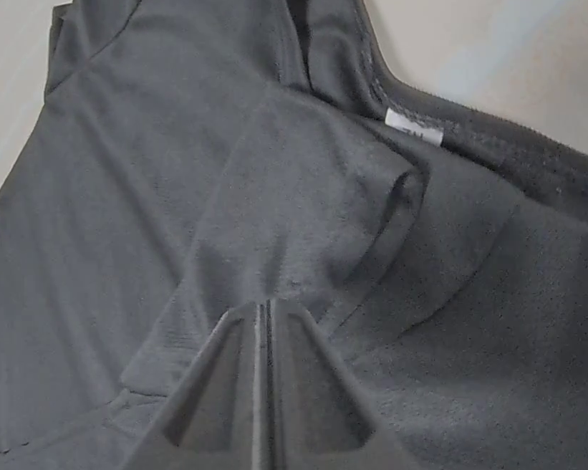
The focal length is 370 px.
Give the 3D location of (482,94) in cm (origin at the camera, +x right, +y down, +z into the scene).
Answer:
(6.6, -4.4, 11.5)

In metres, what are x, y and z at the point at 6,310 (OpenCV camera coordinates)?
(-0.232, 0.078, 0.265)

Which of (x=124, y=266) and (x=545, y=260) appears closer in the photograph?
(x=545, y=260)

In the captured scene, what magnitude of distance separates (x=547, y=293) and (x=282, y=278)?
85mm

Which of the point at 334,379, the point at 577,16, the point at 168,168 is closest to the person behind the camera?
the point at 334,379

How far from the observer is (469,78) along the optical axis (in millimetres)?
117

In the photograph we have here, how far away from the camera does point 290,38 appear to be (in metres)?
0.14

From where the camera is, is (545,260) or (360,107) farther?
(360,107)

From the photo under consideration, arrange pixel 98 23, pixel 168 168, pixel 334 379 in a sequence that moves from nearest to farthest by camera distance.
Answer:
pixel 334 379 < pixel 168 168 < pixel 98 23

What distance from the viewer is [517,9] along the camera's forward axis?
4.19 inches

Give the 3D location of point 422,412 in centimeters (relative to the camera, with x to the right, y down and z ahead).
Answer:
(4.0, 5.7, 11.6)

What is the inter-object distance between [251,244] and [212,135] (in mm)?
56

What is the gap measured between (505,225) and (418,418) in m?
0.06

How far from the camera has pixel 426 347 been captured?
0.12m

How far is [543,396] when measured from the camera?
3.92 inches

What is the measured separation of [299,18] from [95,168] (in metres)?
0.16

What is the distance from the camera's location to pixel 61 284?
0.726 feet

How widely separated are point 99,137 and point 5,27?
0.41 m

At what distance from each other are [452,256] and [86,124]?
0.23 m

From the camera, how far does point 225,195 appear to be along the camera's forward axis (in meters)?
0.15

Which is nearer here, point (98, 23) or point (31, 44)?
point (98, 23)

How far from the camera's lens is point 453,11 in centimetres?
11.8

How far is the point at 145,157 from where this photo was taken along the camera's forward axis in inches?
7.38
